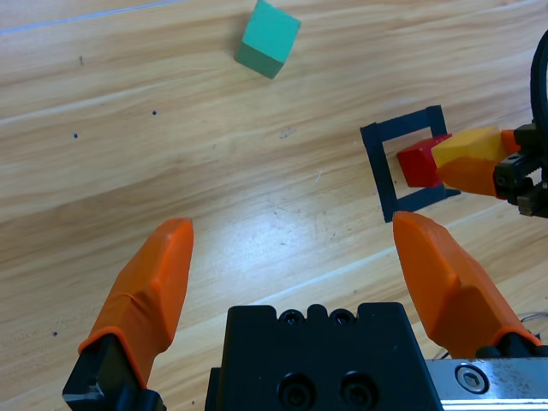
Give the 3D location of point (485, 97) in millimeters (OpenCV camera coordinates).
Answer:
(242, -127, 381)

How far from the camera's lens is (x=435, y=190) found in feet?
1.212

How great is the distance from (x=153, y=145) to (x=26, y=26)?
133mm

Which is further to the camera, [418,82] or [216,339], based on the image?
[418,82]

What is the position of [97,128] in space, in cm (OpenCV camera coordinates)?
(-14.9, -6.8, 28.4)

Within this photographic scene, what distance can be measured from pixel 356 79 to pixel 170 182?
0.691 feet

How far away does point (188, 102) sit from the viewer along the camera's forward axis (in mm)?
301

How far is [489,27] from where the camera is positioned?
1.240 feet

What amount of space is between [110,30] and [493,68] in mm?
403

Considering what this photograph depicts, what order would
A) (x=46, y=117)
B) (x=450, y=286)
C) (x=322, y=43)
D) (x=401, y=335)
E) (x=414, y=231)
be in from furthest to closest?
(x=322, y=43)
(x=46, y=117)
(x=414, y=231)
(x=450, y=286)
(x=401, y=335)

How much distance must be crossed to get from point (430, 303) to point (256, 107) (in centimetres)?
25.3

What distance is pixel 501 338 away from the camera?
0.083m

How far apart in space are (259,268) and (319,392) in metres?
0.264

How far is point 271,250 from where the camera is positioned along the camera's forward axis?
1.069 feet

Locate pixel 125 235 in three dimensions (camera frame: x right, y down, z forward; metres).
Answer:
(-0.129, 0.024, 0.293)

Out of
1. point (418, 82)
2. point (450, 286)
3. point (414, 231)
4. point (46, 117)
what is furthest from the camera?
point (418, 82)

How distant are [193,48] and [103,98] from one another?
91 millimetres

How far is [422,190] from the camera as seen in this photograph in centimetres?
36.5

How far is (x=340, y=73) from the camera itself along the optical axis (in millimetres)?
336

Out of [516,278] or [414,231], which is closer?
[414,231]

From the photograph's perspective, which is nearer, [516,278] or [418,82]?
[418,82]

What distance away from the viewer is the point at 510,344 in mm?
79

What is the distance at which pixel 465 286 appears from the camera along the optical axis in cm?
9.3
